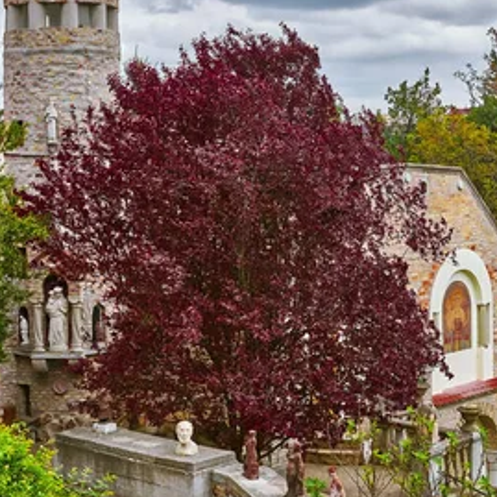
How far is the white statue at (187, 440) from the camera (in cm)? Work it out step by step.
Endpoints: (185, 420), (187, 455)
True size ≈ 37.3 cm
Size in pixels = sqrt((187 - 185)^2 + (455 - 420)^2) = 35 px
Focal length ≈ 1000 px
Depth = focal length * true size / size in pixels = 1000 * 37.3 / 35 = 1065.7 cm
